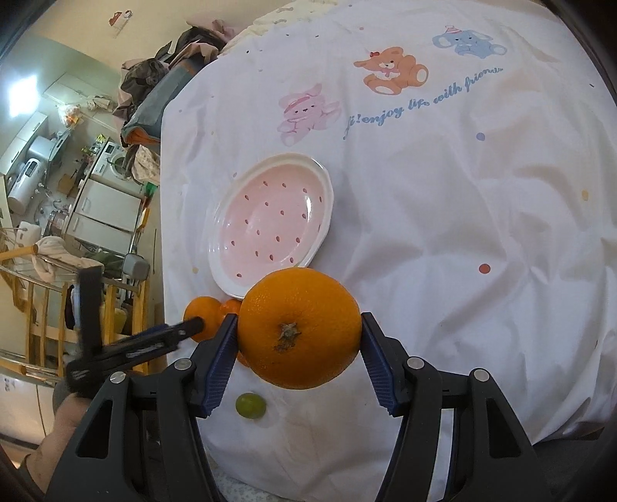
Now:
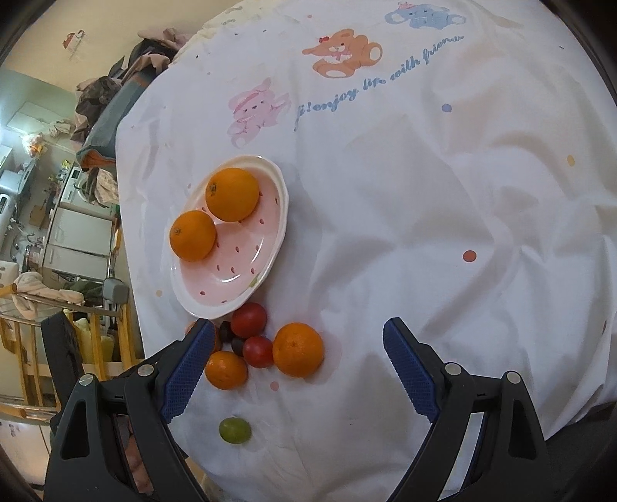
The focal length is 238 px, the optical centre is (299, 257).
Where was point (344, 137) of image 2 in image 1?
[388, 150]
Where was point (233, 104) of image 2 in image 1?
[284, 103]
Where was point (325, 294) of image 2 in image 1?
[357, 286]
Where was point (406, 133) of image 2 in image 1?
[443, 154]
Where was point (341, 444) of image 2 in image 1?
[351, 425]
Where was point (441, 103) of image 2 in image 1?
[476, 131]
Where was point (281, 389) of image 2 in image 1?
hidden
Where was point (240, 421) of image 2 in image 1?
[257, 397]
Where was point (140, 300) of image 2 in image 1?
[172, 275]
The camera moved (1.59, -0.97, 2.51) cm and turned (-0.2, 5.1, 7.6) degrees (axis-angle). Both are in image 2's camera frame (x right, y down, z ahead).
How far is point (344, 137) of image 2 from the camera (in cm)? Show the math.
Same point in image 1: (388, 150)
Lens distortion: too large to triangulate
Depth ≈ 21.4 cm
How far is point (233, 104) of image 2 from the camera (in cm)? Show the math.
Same point in image 1: (284, 103)
Lens distortion: too large to triangulate
Depth ≈ 34.0 cm
